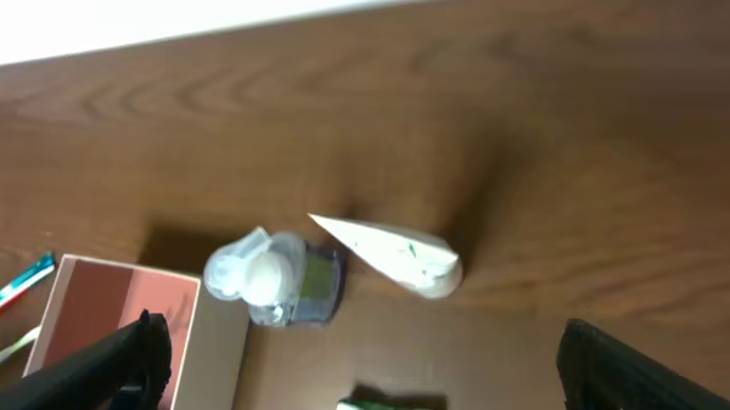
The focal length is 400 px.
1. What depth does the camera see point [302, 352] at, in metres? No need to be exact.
0.41 m.
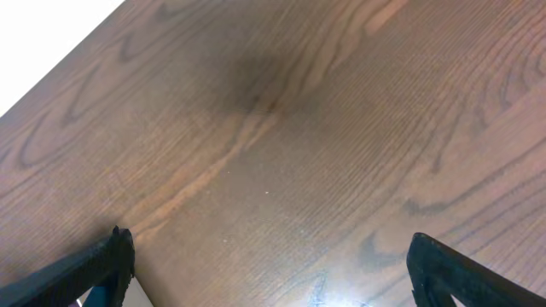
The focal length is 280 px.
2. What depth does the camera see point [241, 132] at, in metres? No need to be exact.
0.38 m.
